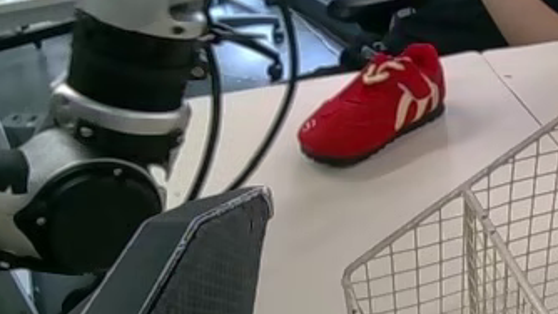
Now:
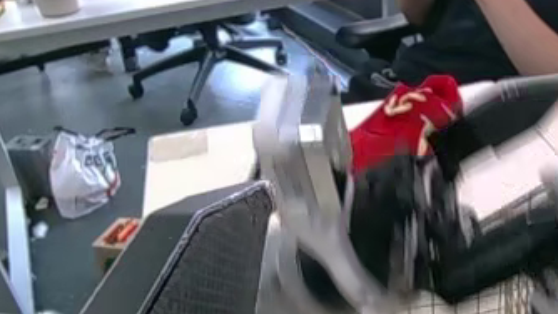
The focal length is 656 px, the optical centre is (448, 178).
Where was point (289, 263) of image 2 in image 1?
hidden
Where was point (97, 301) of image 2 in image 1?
on the gripper
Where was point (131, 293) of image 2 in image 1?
on the gripper
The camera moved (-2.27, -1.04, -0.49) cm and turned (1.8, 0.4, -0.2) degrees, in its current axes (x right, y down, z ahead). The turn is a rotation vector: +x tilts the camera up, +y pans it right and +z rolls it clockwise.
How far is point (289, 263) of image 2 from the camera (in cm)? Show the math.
Same point in image 1: hidden, so can't triangulate
Depth: about 26.0 cm
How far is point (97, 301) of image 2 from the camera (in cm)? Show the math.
Same point in image 1: it moves with the camera, so can't triangulate
Depth: about 6.7 cm
